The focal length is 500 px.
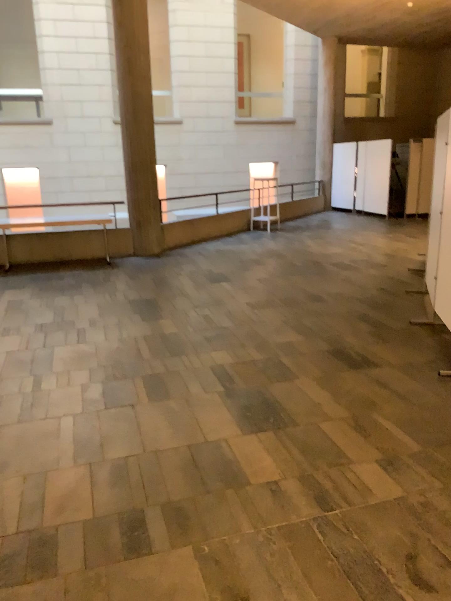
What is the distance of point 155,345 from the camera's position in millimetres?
4293

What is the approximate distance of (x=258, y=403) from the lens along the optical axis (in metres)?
3.26

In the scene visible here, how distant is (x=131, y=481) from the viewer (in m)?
2.49

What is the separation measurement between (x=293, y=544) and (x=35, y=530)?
111 centimetres

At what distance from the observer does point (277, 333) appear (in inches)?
177

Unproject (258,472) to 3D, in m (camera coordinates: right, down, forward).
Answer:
(0.17, 0.90, 2.55)

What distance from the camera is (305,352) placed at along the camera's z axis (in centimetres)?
407

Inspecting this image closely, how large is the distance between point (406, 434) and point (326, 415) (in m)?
0.47

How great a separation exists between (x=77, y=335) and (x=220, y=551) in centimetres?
293

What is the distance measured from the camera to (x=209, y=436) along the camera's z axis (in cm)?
289

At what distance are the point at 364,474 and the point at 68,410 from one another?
185cm

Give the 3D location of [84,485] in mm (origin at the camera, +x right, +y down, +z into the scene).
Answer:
(-686, 942, 2463)

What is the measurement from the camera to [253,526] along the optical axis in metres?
2.16

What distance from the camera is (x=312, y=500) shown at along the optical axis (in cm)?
232

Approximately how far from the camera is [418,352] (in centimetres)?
403

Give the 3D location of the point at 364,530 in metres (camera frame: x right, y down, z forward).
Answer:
(0.59, 1.00, 2.12)

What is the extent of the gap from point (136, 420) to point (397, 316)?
287cm

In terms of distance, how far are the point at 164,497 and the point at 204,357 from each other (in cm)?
173
